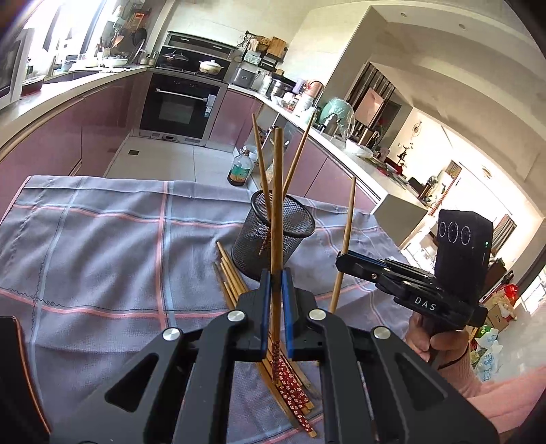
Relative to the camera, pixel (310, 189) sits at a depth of 119.7 centimetres.
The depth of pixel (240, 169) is 183.0 centimetres.
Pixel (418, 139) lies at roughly 381.5 centimetres from the camera.
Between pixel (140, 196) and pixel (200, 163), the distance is 184.7 centimetres.
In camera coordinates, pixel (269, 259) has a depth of 26.7 centimetres.
